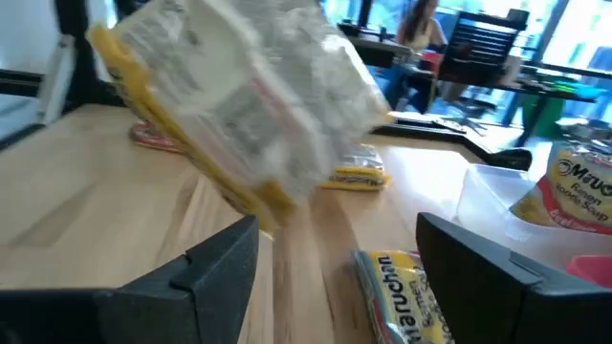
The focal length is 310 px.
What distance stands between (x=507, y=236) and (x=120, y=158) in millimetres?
444

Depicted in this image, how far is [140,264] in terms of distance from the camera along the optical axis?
0.251 meters

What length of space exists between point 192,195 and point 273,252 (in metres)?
0.123

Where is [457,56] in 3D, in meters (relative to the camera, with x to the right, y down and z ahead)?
(0.954, -0.756, 2.028)

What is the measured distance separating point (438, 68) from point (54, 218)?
2235 millimetres

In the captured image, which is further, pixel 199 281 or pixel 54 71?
pixel 54 71

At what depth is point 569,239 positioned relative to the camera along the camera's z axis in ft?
0.914

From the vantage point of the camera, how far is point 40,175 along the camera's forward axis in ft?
1.082

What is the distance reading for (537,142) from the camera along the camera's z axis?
355.3cm

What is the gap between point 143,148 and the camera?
16.55 inches

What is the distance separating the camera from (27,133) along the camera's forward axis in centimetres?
40.3

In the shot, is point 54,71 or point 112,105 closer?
point 54,71

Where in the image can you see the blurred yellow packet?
(239, 105)

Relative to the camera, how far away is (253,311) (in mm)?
230

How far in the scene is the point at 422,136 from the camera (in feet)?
2.137

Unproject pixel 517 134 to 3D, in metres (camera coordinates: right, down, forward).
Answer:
(2.263, -0.415, 3.395)

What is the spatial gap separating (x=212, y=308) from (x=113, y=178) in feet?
1.142

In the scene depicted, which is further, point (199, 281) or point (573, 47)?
point (573, 47)
